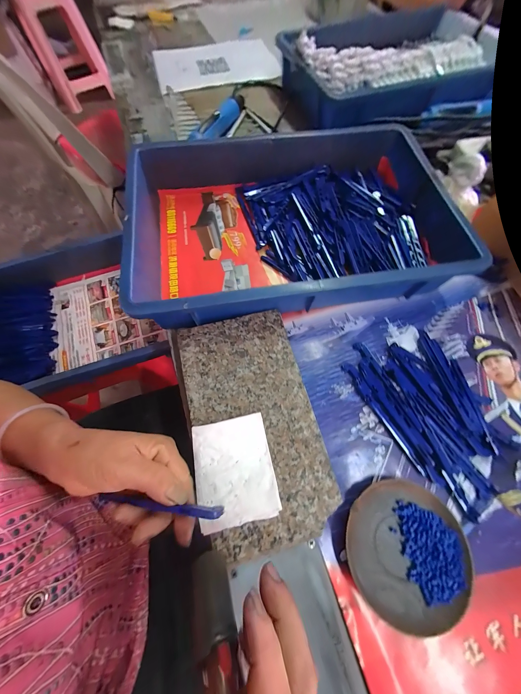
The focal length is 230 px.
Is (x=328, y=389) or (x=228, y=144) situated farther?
(x=228, y=144)

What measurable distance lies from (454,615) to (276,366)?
0.895ft

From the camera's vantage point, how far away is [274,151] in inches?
14.45

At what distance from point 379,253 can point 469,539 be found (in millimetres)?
349

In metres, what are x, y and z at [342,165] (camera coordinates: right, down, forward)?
(0.144, -0.320, 0.405)

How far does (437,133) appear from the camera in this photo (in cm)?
43.2

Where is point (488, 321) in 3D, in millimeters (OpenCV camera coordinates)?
(323, -36, 327)

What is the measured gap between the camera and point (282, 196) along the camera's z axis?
384 mm

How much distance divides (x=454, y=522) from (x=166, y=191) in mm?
587

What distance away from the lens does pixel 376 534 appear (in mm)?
231

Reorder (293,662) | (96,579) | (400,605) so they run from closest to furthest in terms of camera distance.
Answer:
1. (293,662)
2. (400,605)
3. (96,579)

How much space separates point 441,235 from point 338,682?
545 mm

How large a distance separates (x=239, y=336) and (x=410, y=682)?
34.9cm

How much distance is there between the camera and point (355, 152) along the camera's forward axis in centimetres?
39.0

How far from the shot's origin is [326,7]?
0.624 m

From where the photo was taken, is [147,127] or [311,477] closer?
[311,477]

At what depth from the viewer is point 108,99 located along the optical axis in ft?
5.670

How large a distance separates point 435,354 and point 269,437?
0.246 metres

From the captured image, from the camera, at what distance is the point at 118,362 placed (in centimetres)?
40.8

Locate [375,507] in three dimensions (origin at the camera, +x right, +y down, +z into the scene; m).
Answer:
(0.118, 0.166, 0.237)

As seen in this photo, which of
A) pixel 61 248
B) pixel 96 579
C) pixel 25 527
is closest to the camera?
pixel 25 527

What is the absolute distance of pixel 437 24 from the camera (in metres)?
0.563
